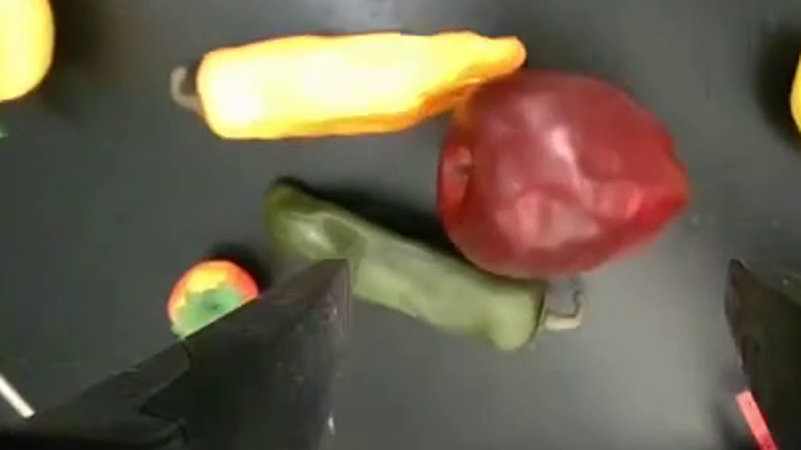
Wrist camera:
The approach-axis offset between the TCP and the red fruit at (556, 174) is 10.9 centimetres.
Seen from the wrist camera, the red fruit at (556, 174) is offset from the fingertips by 1.1 centimetres to the right.
